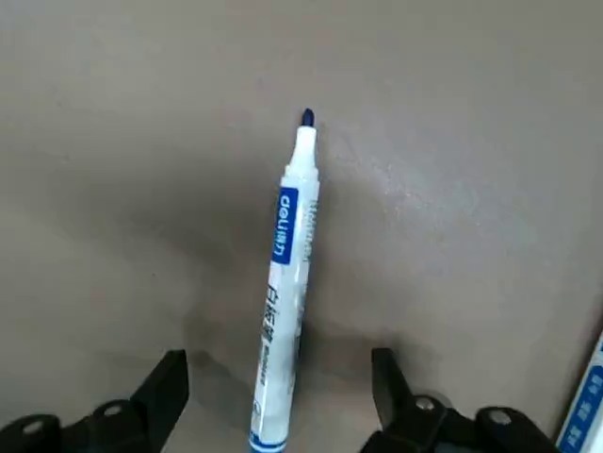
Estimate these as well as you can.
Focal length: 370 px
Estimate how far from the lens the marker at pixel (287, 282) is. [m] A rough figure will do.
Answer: Around 0.14 metres
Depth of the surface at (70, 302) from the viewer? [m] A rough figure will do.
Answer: Around 0.15 metres
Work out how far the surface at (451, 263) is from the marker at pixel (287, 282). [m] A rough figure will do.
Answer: Around 0.07 metres
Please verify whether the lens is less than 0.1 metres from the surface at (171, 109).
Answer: No
